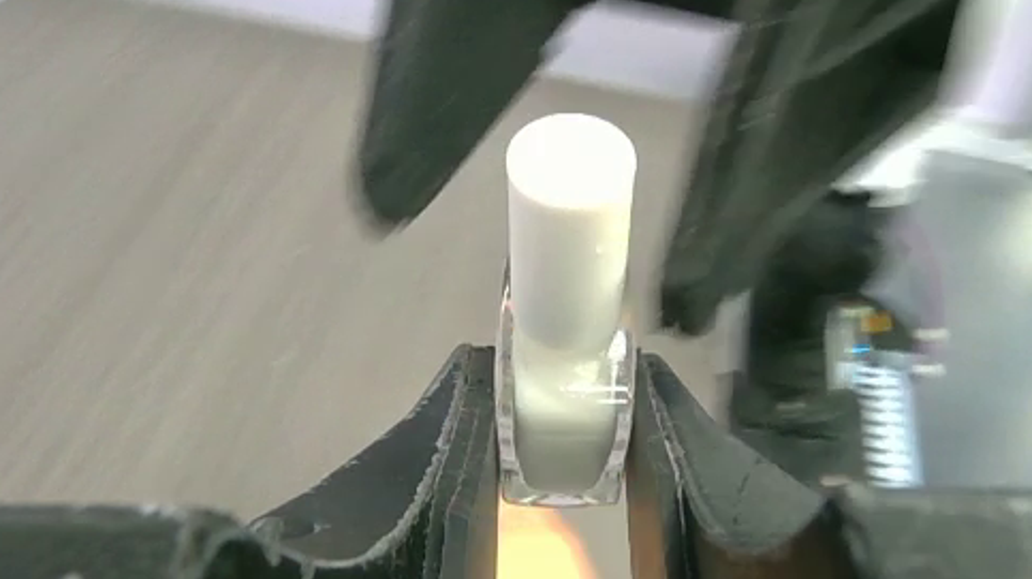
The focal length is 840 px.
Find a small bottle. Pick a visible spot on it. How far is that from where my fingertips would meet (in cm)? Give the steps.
Where the fingertips would meet: at (562, 365), depth: about 14.9 cm
Small bottle: at (567, 345), depth: about 11.3 cm
Ahead = object depth - fingertip depth = 11.3 - 14.9 = -3.6 cm
Right of the fingertips: about 0.1 cm
Down from the fingertips: about -0.7 cm
Straight-line distance = sqrt(ahead^2 + right^2 + down^2) = sqrt((-3.6)^2 + 0.1^2 + (-0.7)^2) = 3.7 cm
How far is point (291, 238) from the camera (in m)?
0.620
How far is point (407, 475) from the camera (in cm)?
8.9
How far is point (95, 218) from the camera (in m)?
0.611
